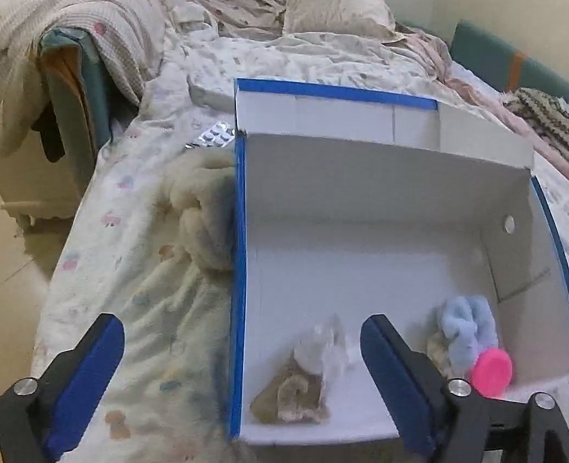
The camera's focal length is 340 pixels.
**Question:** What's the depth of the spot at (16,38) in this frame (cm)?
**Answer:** The camera is 42.1 cm from the spot at (16,38).

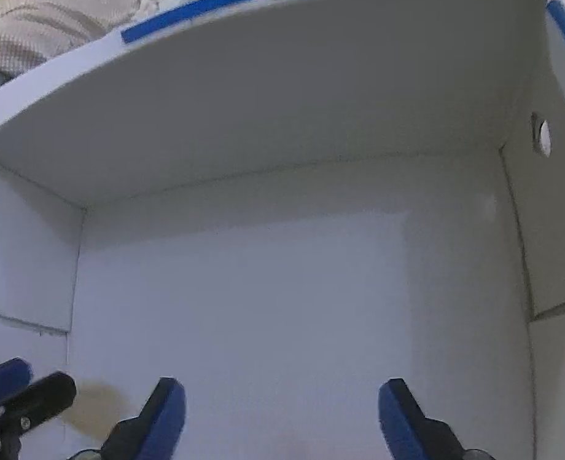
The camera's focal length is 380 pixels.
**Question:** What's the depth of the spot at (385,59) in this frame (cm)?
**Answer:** The camera is 15.6 cm from the spot at (385,59).

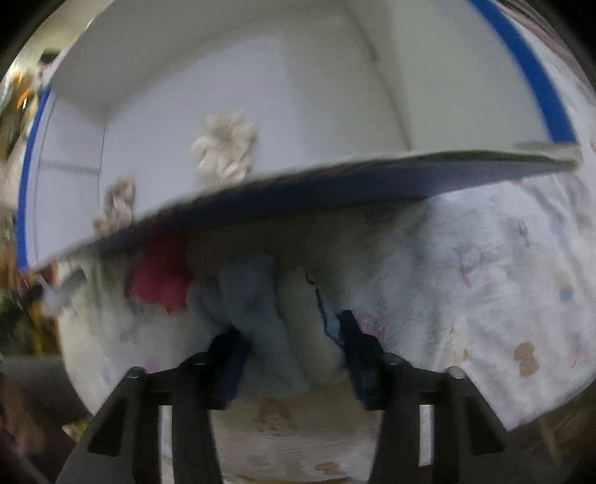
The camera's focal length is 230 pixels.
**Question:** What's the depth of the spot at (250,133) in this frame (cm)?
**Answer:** The camera is 13.1 cm from the spot at (250,133).

